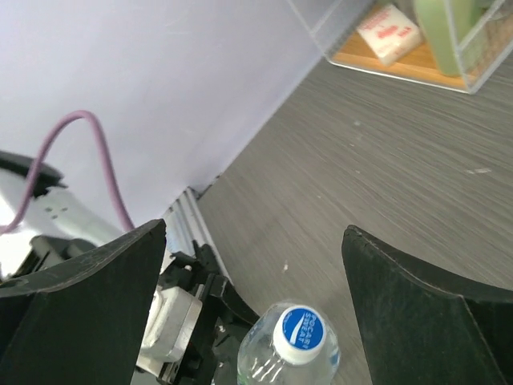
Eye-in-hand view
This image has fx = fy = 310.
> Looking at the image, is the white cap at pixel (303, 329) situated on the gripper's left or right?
right
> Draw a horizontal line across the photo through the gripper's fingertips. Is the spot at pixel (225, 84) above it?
yes
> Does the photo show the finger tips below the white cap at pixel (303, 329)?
no
